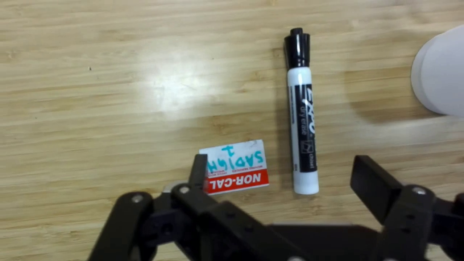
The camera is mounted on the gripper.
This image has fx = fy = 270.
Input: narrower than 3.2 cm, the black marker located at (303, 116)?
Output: Yes.
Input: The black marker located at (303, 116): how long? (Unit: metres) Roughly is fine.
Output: 0.12 m.
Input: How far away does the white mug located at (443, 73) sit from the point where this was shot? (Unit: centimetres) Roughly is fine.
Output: 18 cm.
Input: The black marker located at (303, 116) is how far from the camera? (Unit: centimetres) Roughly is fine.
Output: 19 cm.
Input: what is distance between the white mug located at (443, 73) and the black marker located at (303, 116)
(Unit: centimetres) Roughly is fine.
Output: 10 cm.
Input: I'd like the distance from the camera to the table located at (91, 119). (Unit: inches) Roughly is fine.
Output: 8 in.
